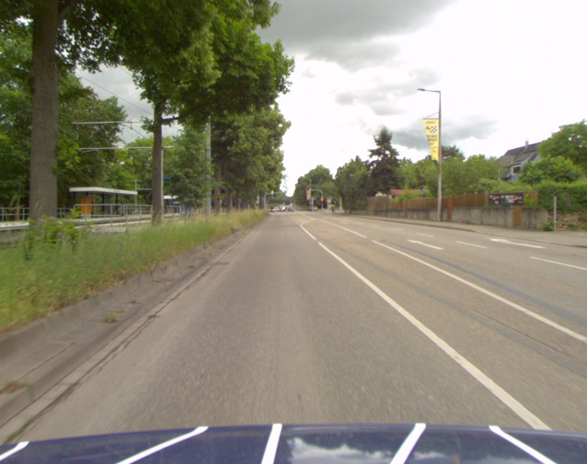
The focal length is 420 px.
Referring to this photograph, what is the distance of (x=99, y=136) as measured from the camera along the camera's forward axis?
38343 mm

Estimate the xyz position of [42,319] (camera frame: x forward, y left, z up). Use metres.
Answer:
(4.61, 2.79, -0.96)

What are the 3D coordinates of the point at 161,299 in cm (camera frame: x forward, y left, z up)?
(743, 236, -118)

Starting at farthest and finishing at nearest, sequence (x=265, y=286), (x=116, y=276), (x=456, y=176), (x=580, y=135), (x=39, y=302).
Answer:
(x=580, y=135)
(x=456, y=176)
(x=265, y=286)
(x=116, y=276)
(x=39, y=302)

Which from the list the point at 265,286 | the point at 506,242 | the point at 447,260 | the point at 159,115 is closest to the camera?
the point at 265,286

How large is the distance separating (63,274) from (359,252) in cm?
1132

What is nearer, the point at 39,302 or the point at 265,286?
the point at 39,302

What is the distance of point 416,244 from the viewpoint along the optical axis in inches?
723

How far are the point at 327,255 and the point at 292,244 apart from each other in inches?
166

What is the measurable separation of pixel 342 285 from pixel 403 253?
6.34 meters

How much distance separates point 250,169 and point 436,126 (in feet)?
56.7

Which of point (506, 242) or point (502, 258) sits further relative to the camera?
point (506, 242)

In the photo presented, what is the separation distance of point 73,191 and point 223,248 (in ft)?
88.1

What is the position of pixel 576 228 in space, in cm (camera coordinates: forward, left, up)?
(2256, -1455, 22)

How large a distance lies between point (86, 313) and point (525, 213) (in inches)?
969

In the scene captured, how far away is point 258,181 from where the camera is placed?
5035 cm

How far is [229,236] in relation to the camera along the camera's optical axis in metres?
20.8

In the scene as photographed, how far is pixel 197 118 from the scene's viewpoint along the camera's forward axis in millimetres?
17214

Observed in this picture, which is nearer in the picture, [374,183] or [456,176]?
[456,176]

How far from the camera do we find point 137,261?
7713 millimetres

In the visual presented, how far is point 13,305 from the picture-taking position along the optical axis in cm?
464

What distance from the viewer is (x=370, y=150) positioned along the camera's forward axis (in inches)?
2593

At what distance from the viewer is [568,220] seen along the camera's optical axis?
2262 centimetres
